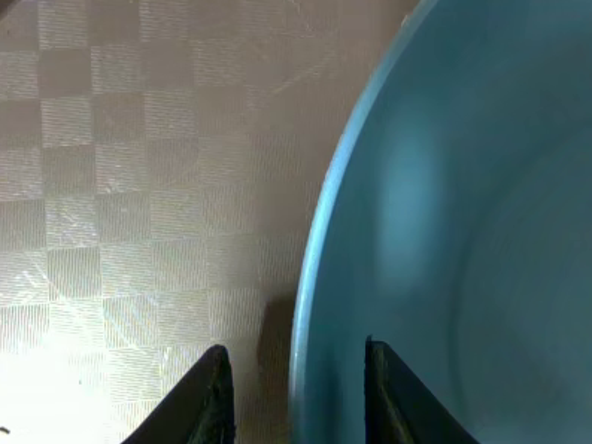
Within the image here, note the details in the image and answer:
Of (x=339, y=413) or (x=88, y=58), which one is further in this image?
(x=88, y=58)

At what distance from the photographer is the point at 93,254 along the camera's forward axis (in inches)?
4.61

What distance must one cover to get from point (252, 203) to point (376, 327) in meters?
0.044

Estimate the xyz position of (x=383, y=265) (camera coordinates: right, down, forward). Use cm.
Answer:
(1.8, 0.9, 9.9)

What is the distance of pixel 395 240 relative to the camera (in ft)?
0.329

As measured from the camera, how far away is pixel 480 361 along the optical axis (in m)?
0.113

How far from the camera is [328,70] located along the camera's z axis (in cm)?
12.5

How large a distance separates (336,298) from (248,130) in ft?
0.181

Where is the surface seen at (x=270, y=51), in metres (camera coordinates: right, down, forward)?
(-0.007, -0.044, 0.124)

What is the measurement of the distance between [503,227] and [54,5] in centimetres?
12.3

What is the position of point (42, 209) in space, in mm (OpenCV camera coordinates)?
(-62, -3, 116)

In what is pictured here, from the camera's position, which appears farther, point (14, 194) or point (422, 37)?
point (14, 194)

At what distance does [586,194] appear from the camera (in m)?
0.116

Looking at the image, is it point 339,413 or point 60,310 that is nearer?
point 339,413

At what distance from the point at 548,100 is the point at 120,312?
11.2 centimetres

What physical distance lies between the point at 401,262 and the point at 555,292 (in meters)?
0.042

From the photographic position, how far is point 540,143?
0.369ft

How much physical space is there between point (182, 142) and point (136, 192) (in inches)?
0.67

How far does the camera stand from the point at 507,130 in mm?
108

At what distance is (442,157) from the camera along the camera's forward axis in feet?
0.334

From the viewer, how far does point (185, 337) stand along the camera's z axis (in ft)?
0.388
